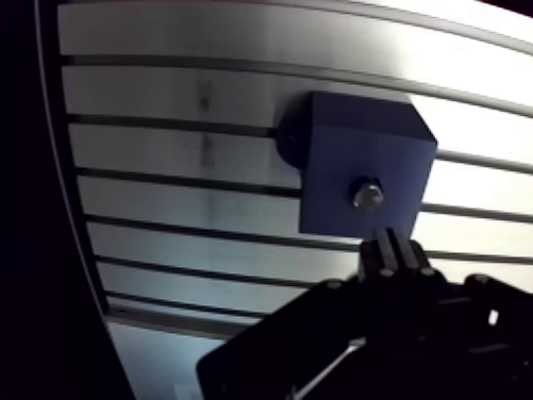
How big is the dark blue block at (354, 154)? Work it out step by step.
Physical size ~ 9.6 cm
Edges: (348, 236), (359, 96)
Apparent size = sqrt((359 - 348)**2 + (236 - 96)**2) = 140 px
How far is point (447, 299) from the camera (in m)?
0.114
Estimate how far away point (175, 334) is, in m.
0.408
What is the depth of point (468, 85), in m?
0.279
